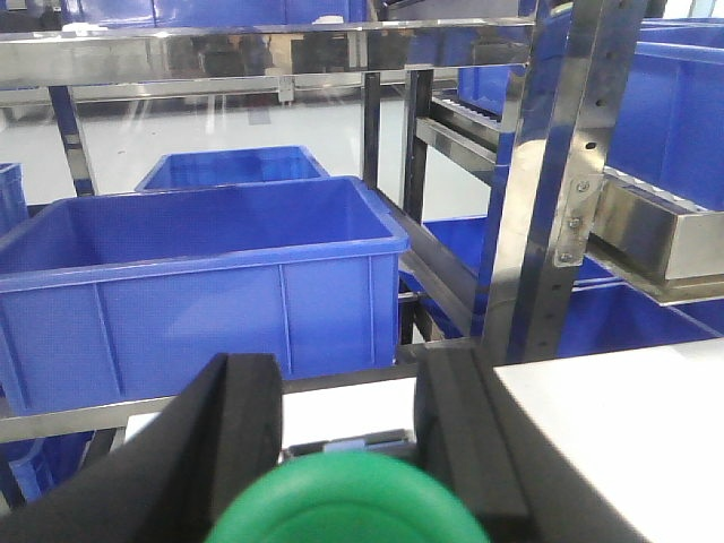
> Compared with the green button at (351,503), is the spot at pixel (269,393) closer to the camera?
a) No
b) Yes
a
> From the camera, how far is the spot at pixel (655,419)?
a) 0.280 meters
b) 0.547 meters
b
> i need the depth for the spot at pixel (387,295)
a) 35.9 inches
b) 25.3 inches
b
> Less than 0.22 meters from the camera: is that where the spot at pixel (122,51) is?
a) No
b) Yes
a
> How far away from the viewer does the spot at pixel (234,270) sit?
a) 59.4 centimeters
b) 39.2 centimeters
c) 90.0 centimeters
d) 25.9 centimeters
a
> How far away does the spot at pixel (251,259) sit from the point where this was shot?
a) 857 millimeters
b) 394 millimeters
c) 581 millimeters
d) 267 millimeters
c
